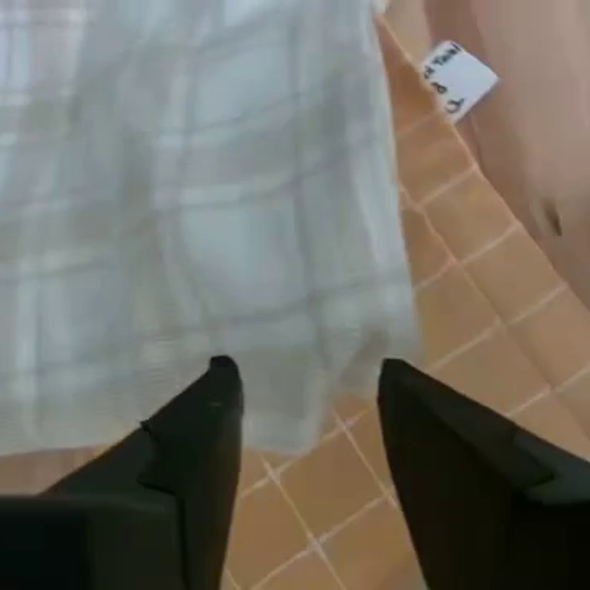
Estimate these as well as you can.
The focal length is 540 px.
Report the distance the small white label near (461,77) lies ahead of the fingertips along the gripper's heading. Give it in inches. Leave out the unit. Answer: 7.9
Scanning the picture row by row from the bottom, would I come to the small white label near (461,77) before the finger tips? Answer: no
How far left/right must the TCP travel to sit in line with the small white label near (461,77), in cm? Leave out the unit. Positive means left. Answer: -8.4
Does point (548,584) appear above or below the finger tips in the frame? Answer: below
